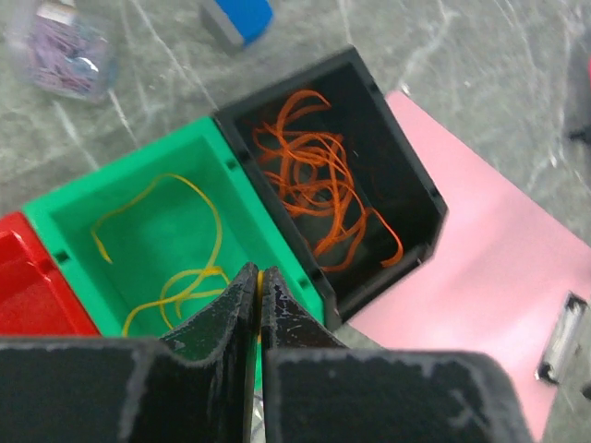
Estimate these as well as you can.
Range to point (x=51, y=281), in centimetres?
21.3 centimetres
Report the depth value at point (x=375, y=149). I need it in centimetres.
31.6 centimetres
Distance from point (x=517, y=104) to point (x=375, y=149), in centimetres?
23.0 centimetres
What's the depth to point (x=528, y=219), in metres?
0.427 metres
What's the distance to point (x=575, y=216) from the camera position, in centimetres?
45.0 centimetres
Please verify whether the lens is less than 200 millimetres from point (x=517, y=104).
no
